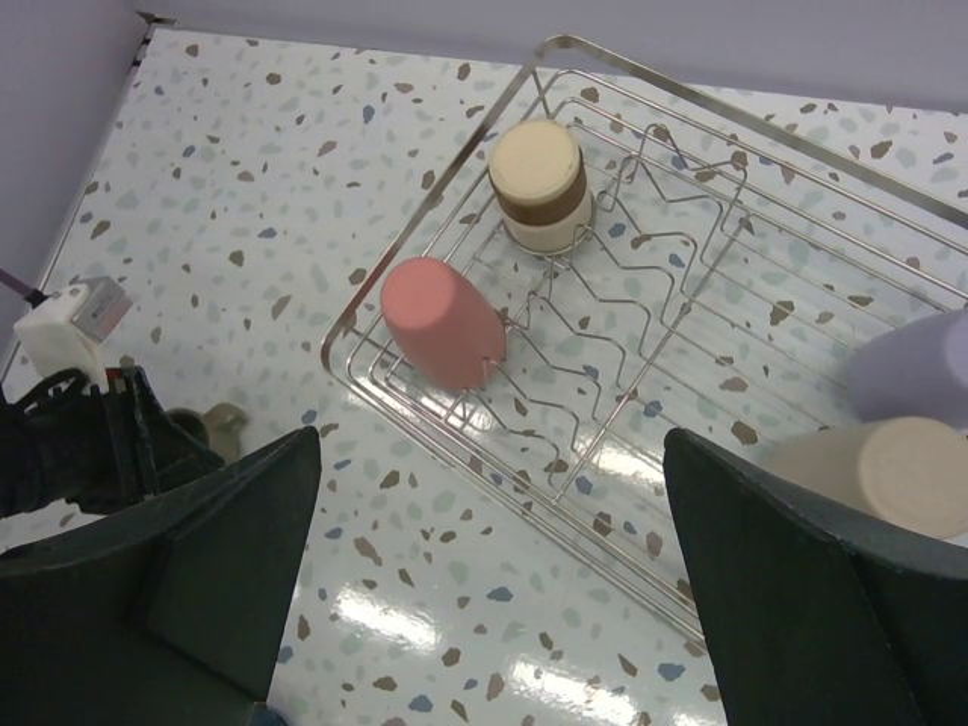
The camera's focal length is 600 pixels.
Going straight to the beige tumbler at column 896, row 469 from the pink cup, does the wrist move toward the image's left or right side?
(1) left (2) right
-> 2
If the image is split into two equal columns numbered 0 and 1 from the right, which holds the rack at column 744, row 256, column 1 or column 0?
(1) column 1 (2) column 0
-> 2
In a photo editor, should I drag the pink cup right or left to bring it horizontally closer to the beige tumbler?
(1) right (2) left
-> 1
